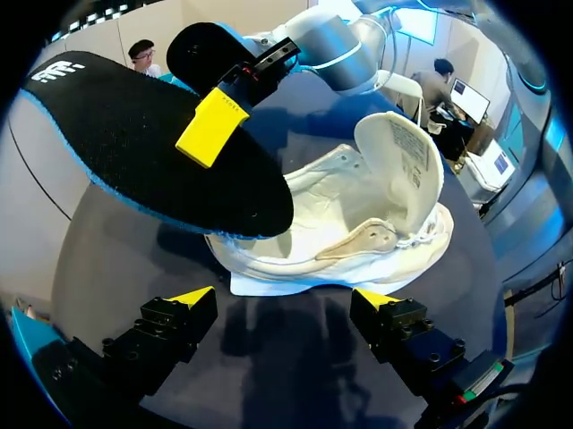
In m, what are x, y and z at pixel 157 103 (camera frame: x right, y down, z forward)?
(-0.065, -0.060, 0.067)

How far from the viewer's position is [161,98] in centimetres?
6.9

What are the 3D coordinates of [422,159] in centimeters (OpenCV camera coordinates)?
(7.7, -3.4, 8.2)

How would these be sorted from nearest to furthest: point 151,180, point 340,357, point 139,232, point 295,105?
point 151,180
point 340,357
point 139,232
point 295,105

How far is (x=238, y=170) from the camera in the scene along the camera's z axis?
102mm

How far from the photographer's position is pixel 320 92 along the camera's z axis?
1.674 feet

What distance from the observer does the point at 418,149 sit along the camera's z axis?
82mm

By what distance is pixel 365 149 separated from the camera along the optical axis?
12.7cm

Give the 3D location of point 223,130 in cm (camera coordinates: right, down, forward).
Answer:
(-3.2, -4.6, 8.7)

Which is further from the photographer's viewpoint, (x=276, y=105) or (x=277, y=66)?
(x=276, y=105)

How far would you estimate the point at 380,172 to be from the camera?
0.138 metres

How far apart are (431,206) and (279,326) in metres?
0.172

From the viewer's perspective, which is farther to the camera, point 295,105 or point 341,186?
point 295,105

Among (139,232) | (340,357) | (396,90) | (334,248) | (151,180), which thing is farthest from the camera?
(396,90)

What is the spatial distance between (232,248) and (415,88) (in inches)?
67.66

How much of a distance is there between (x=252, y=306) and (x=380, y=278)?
0.431ft

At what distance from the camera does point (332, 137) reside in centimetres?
35.0

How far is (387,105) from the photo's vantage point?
0.483 meters

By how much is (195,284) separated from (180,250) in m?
0.053

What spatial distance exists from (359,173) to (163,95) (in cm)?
15.8

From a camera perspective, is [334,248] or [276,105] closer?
[334,248]

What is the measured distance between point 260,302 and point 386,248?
0.448ft

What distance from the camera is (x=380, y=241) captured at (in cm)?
11.2
